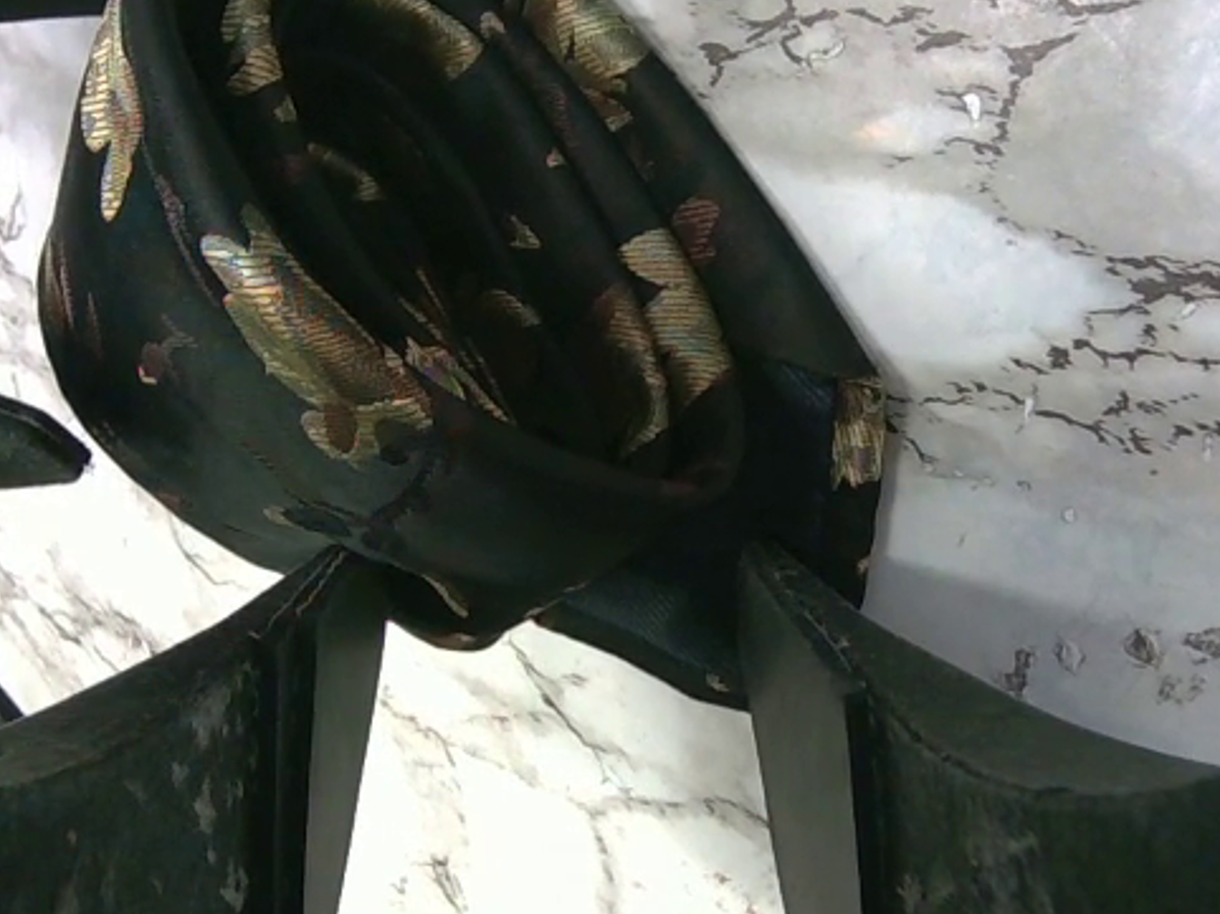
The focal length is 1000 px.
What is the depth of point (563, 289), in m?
0.14
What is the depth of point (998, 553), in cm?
13.0
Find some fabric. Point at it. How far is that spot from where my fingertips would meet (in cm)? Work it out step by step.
Where the fingertips would meet: pixel (556, 565), depth ~ 14.9 cm
Fabric: pixel (421, 287), depth ~ 12.9 cm
Forward = object depth - fingertip depth = 12.9 - 14.9 = -2.0 cm
Right of the fingertips ~ -1.7 cm
Down from the fingertips ~ -3.9 cm
Straight-line distance = sqrt(forward**2 + right**2 + down**2) = sqrt((-2.0)**2 + (-1.7)**2 + (-3.9)**2) = 4.7 cm
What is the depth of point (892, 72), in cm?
12.4
